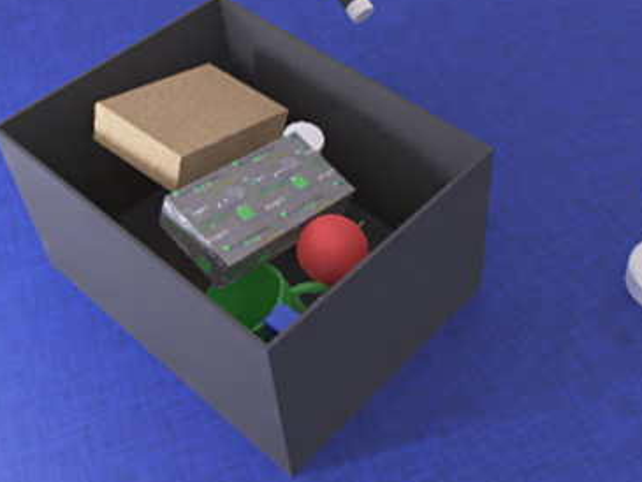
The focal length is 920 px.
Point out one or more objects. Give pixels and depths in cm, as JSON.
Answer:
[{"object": "box", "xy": [189, 125], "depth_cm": 93.6}]

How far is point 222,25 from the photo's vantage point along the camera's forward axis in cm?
109.3

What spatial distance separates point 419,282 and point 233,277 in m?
0.18

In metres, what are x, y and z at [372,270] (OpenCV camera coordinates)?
(0.045, 0.025, 0.811)

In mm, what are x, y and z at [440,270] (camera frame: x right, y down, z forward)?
(121, 29, 927)

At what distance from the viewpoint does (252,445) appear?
94.1cm

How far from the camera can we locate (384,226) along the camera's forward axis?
1105 millimetres

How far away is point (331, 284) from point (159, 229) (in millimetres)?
326

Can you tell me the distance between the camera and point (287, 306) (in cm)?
87.1

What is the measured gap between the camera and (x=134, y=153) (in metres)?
0.93

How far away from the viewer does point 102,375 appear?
1007 mm

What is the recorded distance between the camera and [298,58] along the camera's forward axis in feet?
3.35

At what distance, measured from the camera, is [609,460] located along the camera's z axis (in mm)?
898
